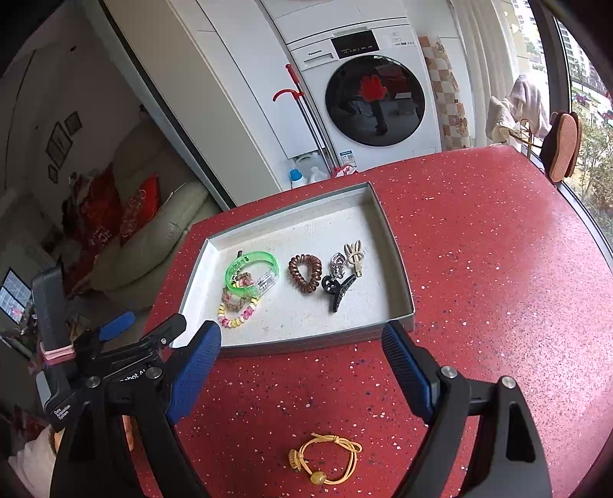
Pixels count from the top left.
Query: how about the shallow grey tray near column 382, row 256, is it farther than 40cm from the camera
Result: No
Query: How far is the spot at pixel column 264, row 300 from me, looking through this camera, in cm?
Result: Approximately 29.5cm.
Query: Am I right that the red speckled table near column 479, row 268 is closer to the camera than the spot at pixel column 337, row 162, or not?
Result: Yes
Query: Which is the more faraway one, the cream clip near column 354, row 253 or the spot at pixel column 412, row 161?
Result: The spot at pixel column 412, row 161 is further away.
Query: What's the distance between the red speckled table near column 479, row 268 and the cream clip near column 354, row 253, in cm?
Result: Somewhere around 15.0cm.
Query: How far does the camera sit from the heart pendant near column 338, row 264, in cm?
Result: Approximately 27.5cm.
